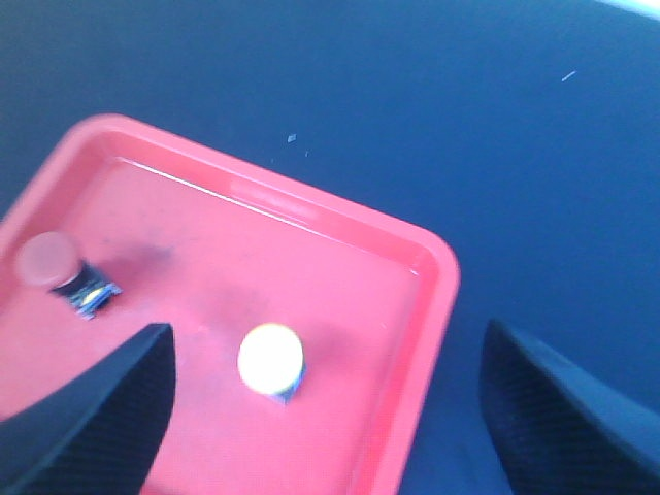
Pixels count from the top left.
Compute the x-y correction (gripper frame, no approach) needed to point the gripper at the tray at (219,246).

8.9 cm left, then 9.3 cm down

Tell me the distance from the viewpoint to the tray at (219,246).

42.3 cm

